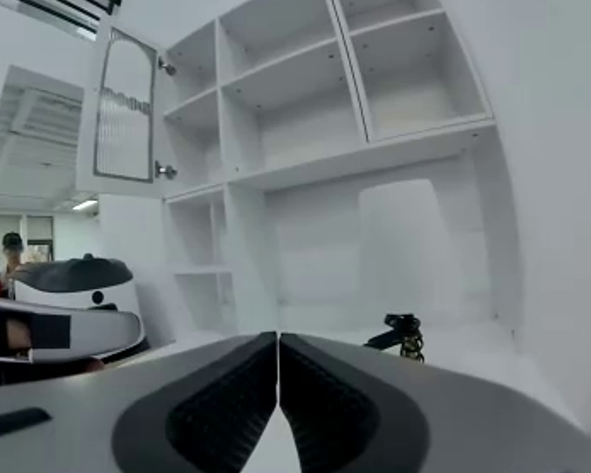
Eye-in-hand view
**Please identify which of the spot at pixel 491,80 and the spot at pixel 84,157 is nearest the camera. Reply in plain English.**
The spot at pixel 491,80, by the look of it.

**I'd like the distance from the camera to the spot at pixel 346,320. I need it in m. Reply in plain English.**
0.83 m, roughly.

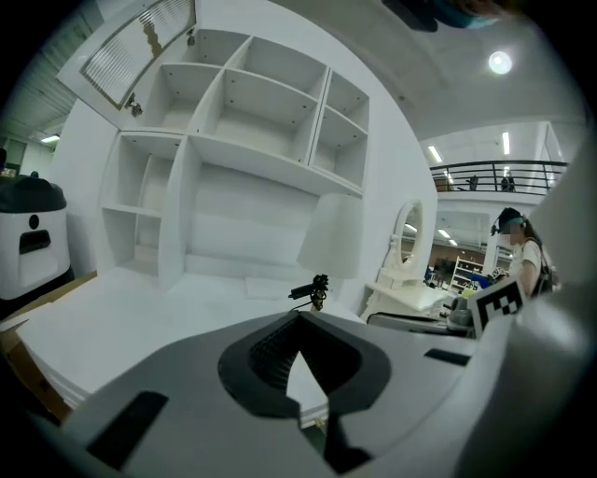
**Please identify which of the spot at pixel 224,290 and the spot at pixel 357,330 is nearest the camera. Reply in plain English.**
The spot at pixel 357,330, by the look of it.

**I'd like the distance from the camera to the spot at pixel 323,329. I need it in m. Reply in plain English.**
0.08 m, roughly.

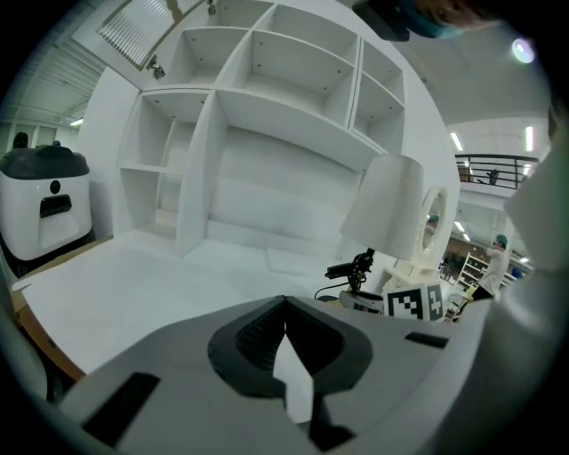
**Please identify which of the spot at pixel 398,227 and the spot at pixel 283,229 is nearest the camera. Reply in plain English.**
The spot at pixel 398,227, by the look of it.

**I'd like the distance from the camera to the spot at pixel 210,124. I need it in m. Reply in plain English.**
0.31 m, roughly.

